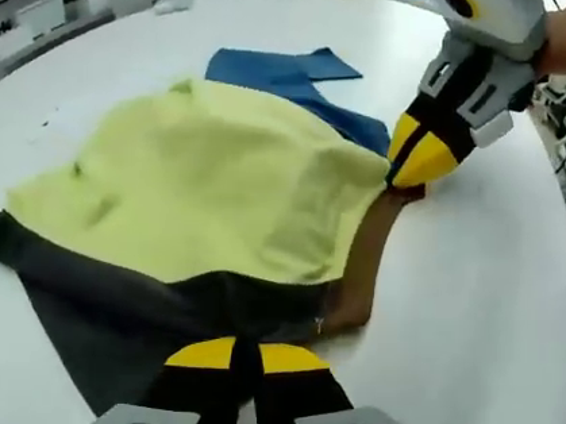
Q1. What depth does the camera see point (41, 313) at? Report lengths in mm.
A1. It's about 108 millimetres away.

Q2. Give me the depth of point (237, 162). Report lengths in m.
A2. It's 0.158 metres away.

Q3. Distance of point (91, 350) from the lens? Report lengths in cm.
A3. Around 10.2 centimetres.

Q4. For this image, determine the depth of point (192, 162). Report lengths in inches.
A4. It's about 6.3 inches away.

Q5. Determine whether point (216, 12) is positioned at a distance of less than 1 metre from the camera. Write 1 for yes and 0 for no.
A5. 1

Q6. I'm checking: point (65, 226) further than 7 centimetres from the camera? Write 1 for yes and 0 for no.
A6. 1

